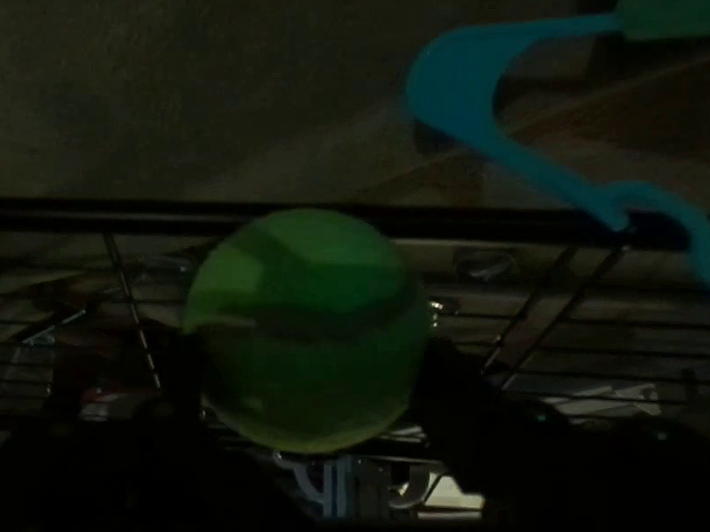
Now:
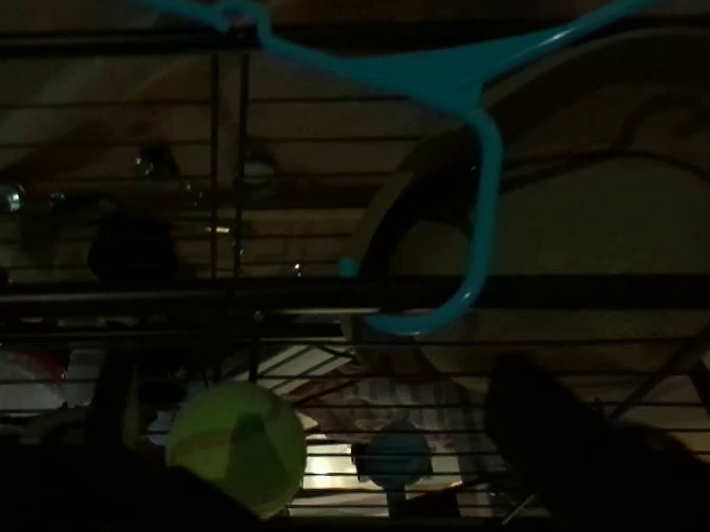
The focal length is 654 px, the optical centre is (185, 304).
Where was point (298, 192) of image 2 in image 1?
[537, 278]
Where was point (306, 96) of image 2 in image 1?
hidden
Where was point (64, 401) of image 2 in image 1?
hidden
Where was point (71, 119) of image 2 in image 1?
[276, 198]
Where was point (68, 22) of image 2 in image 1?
[301, 100]
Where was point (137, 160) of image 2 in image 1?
hidden
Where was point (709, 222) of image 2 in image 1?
out of view
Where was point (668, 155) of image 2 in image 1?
out of view
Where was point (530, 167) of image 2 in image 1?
out of view
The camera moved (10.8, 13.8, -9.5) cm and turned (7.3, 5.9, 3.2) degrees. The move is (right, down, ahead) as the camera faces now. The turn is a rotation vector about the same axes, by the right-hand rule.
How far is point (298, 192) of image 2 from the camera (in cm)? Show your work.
Match in image 1: (537, 278)
Lens distortion: small
With the camera's turn undone = (537, 278) rotated by (-7.3, -5.9, -3.2) degrees = (455, 344)
Parallax in x = 455 - 298 = 157 px
Pixels from centre = 455 - 185 = 270 px
Depth = (focal length · move right - pixels from centre · move ahead) / parallax = (654 · 10.8 - 270 · (-9.5)) / 157 = (7063.2 - (-2565)) / 157 = 9628.2 / 157 = 61.3 cm
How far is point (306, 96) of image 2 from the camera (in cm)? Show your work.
Match in image 1: hidden, so can't triangulate
Depth ≈ 53.5 cm
